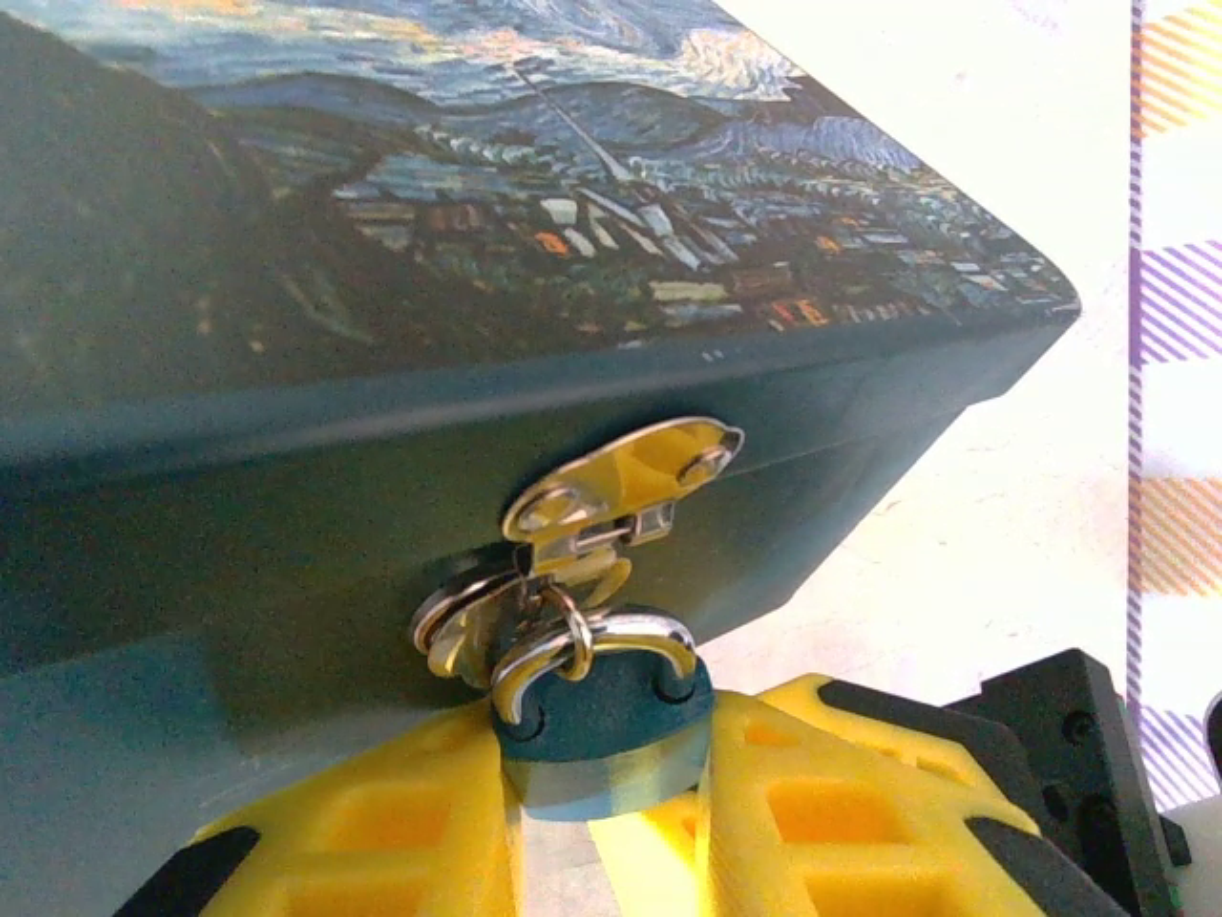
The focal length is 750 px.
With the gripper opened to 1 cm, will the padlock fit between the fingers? no
